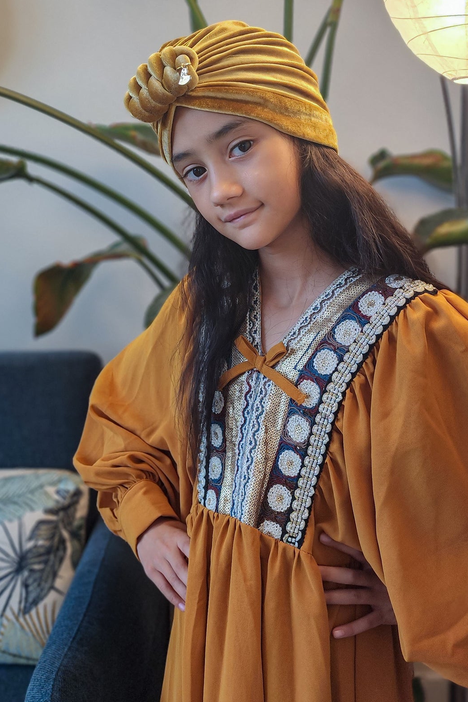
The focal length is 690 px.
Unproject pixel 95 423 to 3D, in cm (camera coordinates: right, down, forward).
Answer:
(-21, 11, 104)

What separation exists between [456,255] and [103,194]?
31.5 inches

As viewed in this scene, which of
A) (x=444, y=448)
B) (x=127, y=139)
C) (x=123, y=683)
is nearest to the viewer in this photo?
(x=444, y=448)

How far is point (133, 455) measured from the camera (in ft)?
3.26

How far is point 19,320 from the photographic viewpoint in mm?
1693

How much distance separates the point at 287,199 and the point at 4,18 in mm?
1139

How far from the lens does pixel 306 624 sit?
0.78 meters

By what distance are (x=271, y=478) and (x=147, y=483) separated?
0.80ft

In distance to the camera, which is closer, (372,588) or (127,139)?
(372,588)

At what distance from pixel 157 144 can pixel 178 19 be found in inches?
16.0

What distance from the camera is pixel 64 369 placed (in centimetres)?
149

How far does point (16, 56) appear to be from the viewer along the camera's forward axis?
5.10 feet

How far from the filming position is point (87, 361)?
1.52 meters

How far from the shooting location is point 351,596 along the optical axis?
805 millimetres

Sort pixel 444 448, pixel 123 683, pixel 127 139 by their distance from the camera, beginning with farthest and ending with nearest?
pixel 127 139
pixel 123 683
pixel 444 448

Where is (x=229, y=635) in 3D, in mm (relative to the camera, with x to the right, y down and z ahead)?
(-5, 320, 798)

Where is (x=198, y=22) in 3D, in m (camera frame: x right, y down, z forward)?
(-0.06, -0.59, 1.21)

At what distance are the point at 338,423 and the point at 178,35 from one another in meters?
1.14

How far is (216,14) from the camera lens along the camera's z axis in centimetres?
153

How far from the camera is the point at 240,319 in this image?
891mm

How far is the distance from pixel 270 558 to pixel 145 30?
48.7 inches

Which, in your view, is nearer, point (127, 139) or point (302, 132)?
point (302, 132)

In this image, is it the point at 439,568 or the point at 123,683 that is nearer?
the point at 439,568
